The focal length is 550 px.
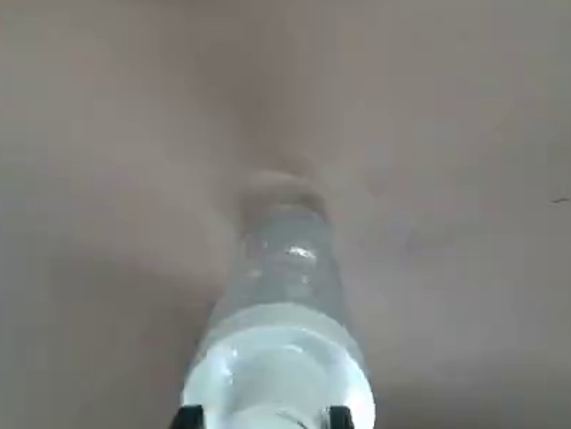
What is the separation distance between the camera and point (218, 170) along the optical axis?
37.9 centimetres

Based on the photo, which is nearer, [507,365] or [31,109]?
[31,109]

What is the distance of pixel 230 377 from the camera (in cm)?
16.2

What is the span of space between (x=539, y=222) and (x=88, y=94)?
12.67 inches

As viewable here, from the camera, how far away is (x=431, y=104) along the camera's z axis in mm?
368

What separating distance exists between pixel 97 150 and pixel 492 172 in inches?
10.67

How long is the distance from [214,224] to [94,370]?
14.7cm

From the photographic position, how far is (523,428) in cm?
41.5

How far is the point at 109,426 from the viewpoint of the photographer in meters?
0.42

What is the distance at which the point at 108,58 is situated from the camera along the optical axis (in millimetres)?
365

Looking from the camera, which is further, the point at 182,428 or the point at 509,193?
the point at 509,193

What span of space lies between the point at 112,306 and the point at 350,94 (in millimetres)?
227

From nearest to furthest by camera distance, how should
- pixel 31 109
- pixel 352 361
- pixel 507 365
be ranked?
pixel 352 361 < pixel 31 109 < pixel 507 365

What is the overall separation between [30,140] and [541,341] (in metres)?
0.39

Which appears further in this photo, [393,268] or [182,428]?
[393,268]

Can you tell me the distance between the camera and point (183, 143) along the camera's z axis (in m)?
0.38

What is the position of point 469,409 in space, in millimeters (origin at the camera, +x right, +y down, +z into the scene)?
(142, 151, 412)

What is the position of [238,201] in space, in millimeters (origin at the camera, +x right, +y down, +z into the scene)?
(-32, -8, 383)

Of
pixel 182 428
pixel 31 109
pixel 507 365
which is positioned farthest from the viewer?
pixel 507 365

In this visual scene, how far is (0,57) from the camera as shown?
1.202ft

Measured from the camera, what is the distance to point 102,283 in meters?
0.40

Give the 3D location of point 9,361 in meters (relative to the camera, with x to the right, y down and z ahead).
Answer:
(-0.207, 0.111, 0.410)

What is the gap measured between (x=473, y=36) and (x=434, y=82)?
0.04 m
